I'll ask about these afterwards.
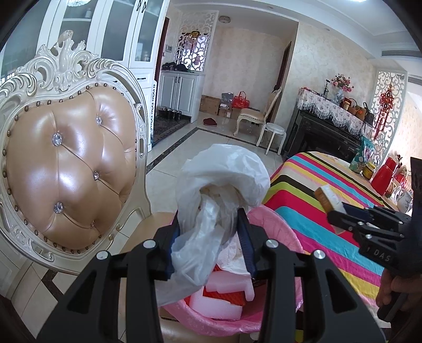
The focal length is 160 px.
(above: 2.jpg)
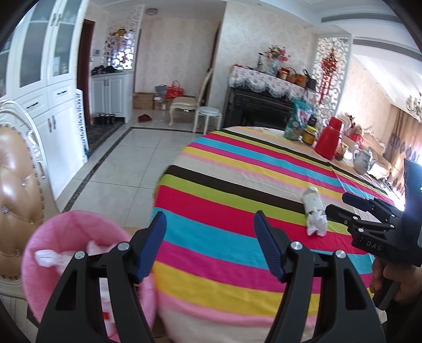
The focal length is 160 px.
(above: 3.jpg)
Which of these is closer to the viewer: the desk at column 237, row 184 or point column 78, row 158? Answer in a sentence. Comparing the desk at column 237, row 184 with point column 78, row 158, the nearer to the camera is the desk at column 237, row 184.
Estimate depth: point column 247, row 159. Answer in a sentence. Point column 247, row 159 appears at a camera distance of 55 cm.
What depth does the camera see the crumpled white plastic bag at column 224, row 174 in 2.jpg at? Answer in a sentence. Measured from the camera, the crumpled white plastic bag at column 224, row 174 in 2.jpg is 10 cm away.
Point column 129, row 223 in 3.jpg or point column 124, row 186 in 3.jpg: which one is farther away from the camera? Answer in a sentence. Between point column 124, row 186 in 3.jpg and point column 129, row 223 in 3.jpg, the one that lies farther from the camera is point column 124, row 186 in 3.jpg.
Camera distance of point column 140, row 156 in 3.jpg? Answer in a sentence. The z-distance from the camera to point column 140, row 156 in 3.jpg is 184 cm.
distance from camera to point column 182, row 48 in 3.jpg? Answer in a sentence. Point column 182, row 48 in 3.jpg is at a depth of 295 cm.
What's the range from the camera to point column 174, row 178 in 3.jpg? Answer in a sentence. The camera is separated from point column 174, row 178 in 3.jpg by 40 cm.
